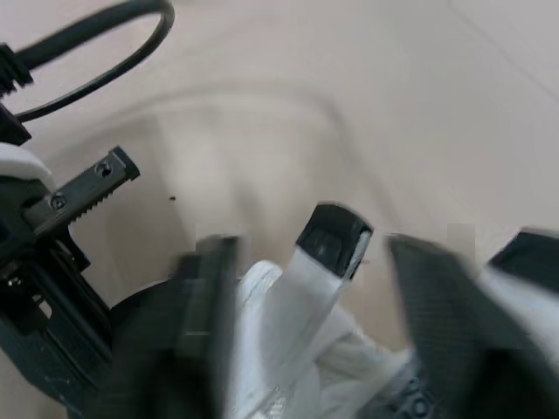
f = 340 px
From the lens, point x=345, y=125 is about 19 centimeters away.
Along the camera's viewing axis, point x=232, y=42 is 23 centimeters out.
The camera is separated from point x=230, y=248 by 9 centimeters.
